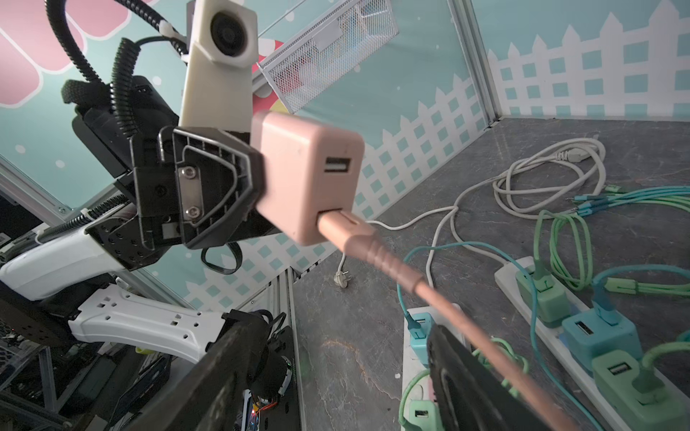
the plug @ (616, 374) alignment move from the gripper axis: right: 20.5 centimetres; down: 9.5 centimetres
hand lateral shift for the long white power strip @ (506, 282): right: 21.9 centimetres
forward distance from the gripper tips along the gripper's axis to the long white power strip @ (506, 282): 17.2 centimetres
the plug @ (616, 374) depth (from camera): 17.6 centimetres
